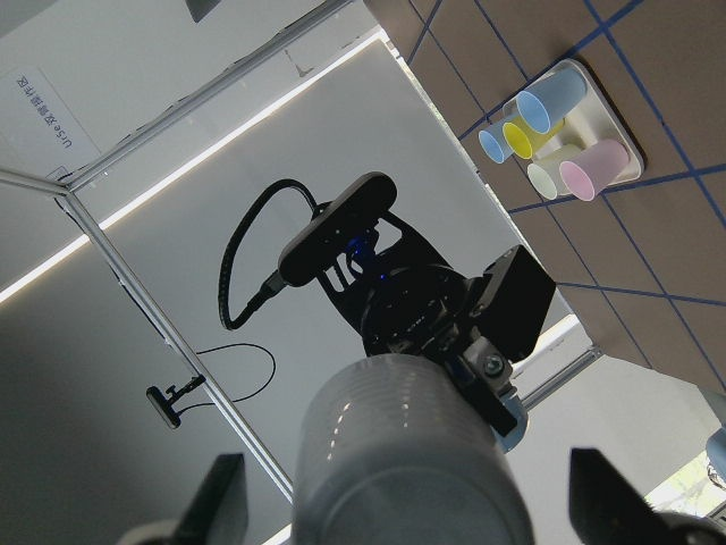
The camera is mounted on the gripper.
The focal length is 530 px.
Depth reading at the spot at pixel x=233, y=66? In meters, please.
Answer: Around 1.33 m.
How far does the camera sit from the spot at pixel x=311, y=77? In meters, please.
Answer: Around 2.29 m.
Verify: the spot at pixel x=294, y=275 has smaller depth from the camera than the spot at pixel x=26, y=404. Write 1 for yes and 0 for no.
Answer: 1
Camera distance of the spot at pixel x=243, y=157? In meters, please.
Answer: Around 2.29 m.
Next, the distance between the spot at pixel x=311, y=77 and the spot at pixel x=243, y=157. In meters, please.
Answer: Around 0.45 m.
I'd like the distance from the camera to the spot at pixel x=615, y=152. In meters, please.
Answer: Around 0.82 m.
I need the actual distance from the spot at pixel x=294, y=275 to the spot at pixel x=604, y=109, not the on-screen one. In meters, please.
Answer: Around 0.68 m.
